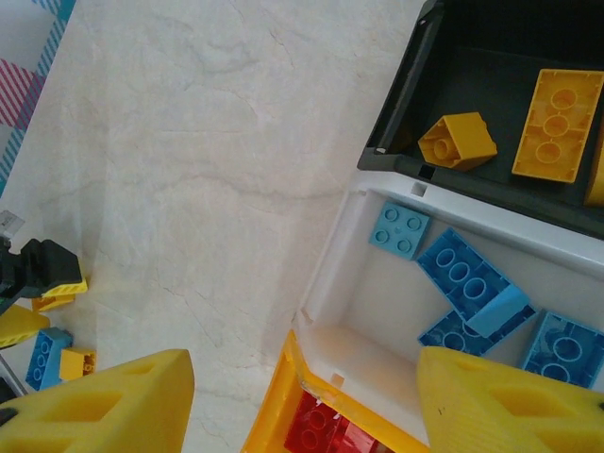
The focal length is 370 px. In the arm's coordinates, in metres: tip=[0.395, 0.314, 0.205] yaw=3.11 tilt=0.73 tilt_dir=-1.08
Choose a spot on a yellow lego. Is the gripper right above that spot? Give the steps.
Yellow lego: at (567, 94)
Spot straight below the gripper: (411, 313)
Error right in the picture ≈ 0.100 m
Error up in the picture ≈ 0.127 m
Picture right, in the arm's axes = (cos(yaw), sin(yaw)) = (cos(3.11), sin(3.11)) = (-1.000, 0.032)
Picture up, in the arm's axes = (-sin(yaw), cos(yaw)) = (-0.032, -1.000)
Move = error right × picture right + error up × picture up = 0.100 × (-1.000, 0.032) + 0.127 × (-0.032, -1.000) = (-0.104, -0.124) m
Goal = tip + move = (0.395, 0.314) + (-0.104, -0.124) = (0.291, 0.190) m
Length of the move = √((-0.104)² + (-0.124)²) = 0.162 m
Lined up (within 0.02 m)? 0.162 ≥ 0.02, so no
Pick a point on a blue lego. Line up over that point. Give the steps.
Blue lego: at (399, 230)
Spot straight below the gripper: (411, 313)
Error right in the picture ≈ -0.001 m
Error up in the picture ≈ 0.056 m
Picture right, in the arm's axes = (cos(yaw), sin(yaw)) = (cos(3.11), sin(3.11)) = (-1.000, 0.032)
Picture up, in the arm's axes = (-sin(yaw), cos(yaw)) = (-0.032, -1.000)
Move = error right × picture right + error up × picture up = -0.001 × (-1.000, 0.032) + 0.056 × (-0.032, -1.000) = (-0.001, -0.056) m
Goal = tip + move = (0.395, 0.314) + (-0.001, -0.056) = (0.394, 0.258) m
Length of the move = √((-0.001)² + (-0.056)²) = 0.056 m
Lined up before the move (within 0.02 m)? 0.056 ≥ 0.02, so no
